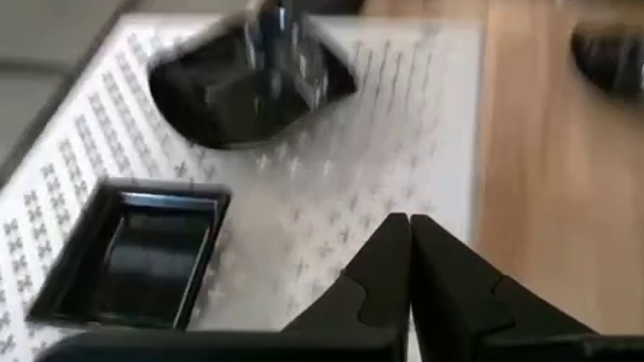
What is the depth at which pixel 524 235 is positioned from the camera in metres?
0.332

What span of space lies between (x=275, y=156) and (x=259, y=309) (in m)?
0.070

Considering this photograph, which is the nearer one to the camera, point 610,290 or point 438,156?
point 438,156

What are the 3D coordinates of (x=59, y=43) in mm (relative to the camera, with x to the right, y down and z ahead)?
(-928, -492, 1745)

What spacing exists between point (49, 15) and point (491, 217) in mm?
2026

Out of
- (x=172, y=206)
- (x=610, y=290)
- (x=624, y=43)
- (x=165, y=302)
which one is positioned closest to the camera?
(x=165, y=302)

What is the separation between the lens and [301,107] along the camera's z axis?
0.671 feet

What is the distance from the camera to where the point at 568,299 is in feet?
0.990

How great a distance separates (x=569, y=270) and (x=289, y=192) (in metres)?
0.222

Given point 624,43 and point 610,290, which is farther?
point 624,43

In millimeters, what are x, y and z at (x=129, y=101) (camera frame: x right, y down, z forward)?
(-102, -43, 259)

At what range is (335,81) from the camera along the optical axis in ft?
0.680

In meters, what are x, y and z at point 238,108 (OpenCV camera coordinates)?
(-0.036, -0.032, 0.211)

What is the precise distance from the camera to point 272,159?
21.6 centimetres

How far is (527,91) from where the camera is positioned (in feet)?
1.316

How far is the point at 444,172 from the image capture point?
0.194m

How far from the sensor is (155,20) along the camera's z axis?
0.296 metres

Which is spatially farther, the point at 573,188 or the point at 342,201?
the point at 573,188

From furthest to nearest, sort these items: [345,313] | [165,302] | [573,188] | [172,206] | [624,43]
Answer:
[624,43] → [573,188] → [172,206] → [165,302] → [345,313]

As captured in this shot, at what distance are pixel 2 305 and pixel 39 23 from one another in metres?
1.996

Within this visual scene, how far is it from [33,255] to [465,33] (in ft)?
0.743

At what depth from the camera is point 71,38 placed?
1747 mm
